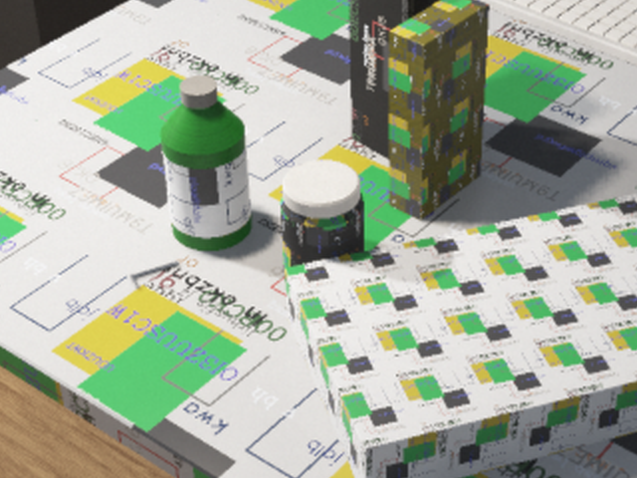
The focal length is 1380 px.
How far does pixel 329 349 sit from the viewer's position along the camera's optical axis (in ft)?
3.297

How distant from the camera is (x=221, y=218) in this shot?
1.166m

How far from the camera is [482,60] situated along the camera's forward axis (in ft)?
3.864

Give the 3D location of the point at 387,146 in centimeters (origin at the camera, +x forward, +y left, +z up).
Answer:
(127.5, -6.4, 8.5)

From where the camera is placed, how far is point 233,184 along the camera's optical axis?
1.153 metres

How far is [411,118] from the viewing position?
1152 mm

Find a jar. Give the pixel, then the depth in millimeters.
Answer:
(321, 212), 1066 millimeters

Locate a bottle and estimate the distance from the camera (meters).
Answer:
[206, 170], 1.132 meters

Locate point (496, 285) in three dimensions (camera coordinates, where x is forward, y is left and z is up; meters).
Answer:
(1.055, -0.137, -0.036)

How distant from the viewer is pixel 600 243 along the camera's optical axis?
3.578 feet

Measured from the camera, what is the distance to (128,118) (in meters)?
1.350

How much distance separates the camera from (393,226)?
1205 millimetres

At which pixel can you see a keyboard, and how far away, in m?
(586, 2), 1.471 m

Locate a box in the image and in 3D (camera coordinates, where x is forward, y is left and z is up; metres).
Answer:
[514, 343], at (1.004, -0.143, -0.076)
